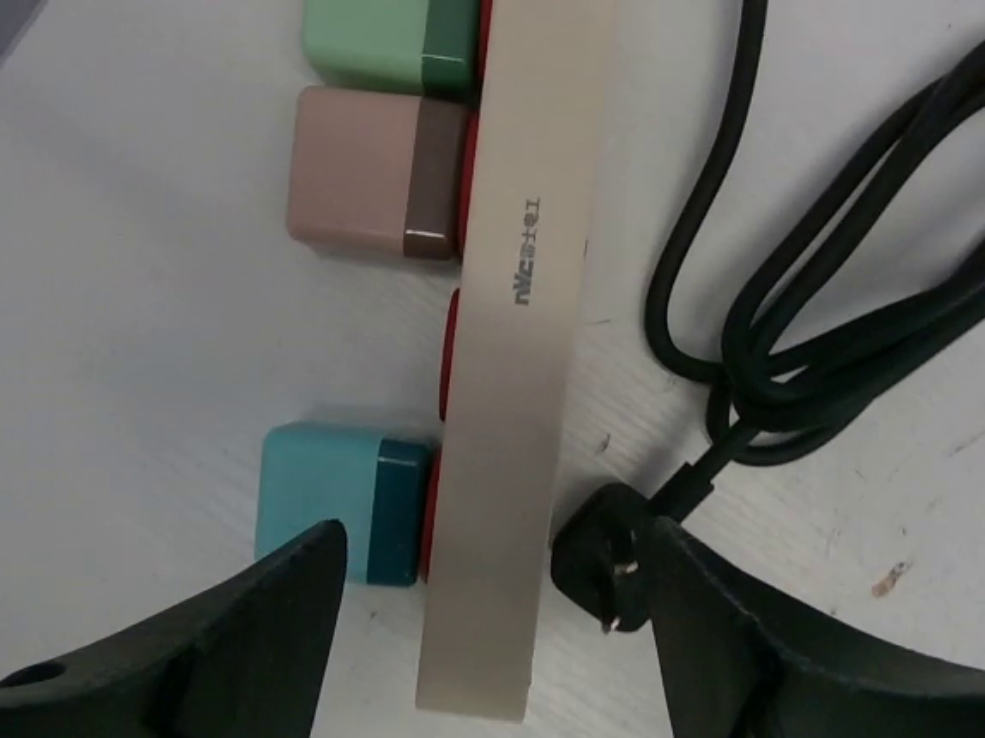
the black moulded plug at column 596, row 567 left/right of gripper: right
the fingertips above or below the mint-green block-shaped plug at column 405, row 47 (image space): below
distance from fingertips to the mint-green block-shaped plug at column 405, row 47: 0.121m
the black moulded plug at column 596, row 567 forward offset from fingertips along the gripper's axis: 0.013m
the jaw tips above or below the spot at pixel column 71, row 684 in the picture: above
